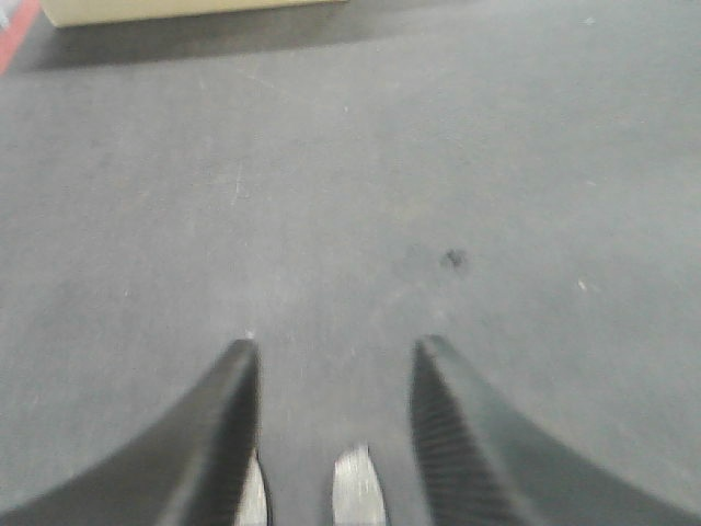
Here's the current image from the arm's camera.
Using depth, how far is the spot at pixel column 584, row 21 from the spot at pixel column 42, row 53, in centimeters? 73.9 centimeters
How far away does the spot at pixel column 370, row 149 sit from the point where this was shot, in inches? 22.8 inches
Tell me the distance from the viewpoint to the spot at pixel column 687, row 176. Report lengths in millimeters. 510 millimeters
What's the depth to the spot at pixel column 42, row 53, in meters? 0.778 meters
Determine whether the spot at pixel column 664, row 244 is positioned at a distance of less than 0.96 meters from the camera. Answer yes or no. yes
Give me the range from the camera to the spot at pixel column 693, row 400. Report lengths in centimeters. 37.6 centimeters
